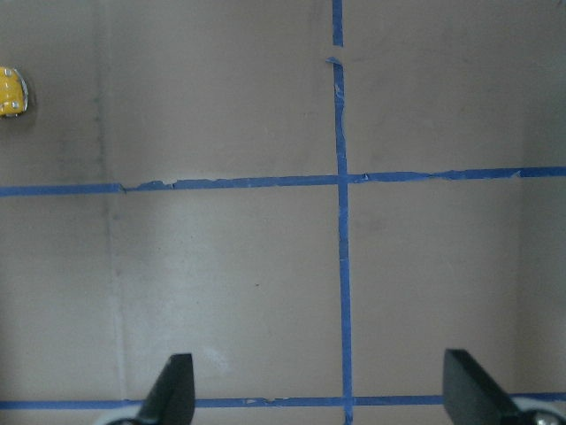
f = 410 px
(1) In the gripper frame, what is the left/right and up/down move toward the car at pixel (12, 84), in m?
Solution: Left by 0.291 m, up by 0.165 m
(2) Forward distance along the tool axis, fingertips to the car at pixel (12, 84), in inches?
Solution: 10.7 in
